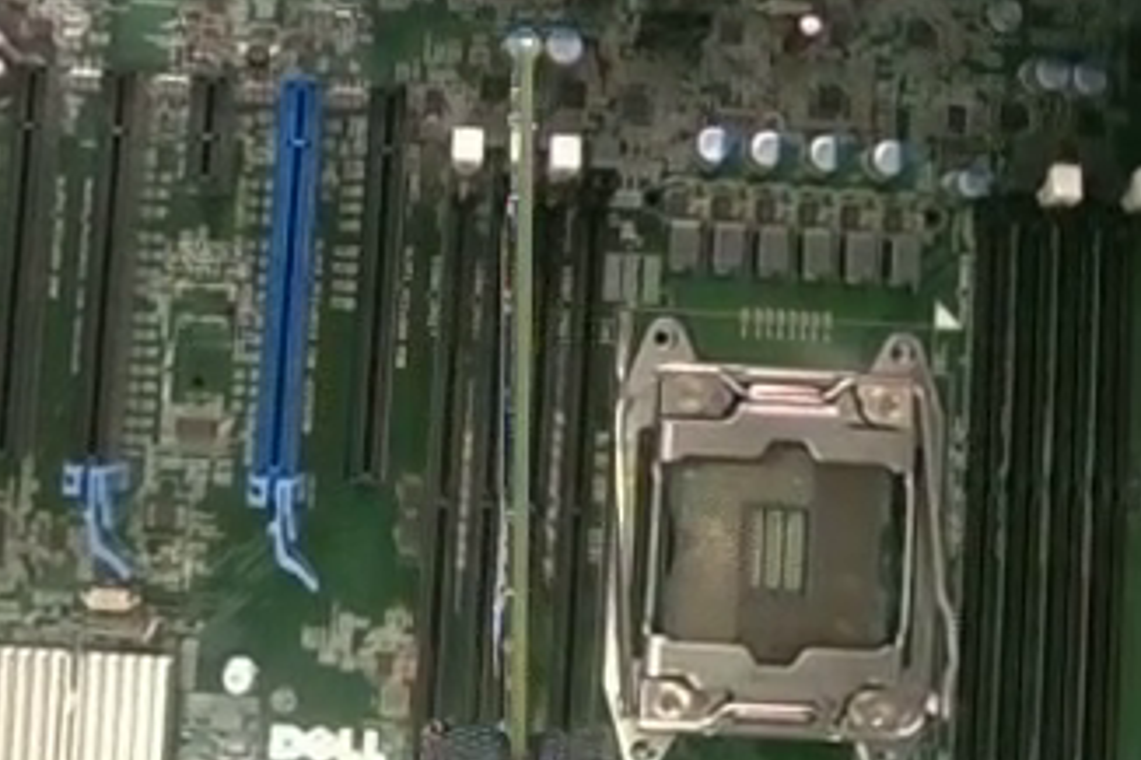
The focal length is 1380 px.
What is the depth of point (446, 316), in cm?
32.0
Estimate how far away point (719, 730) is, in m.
0.312
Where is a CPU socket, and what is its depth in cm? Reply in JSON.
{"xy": [778, 572], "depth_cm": 31.6}
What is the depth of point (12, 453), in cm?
31.0
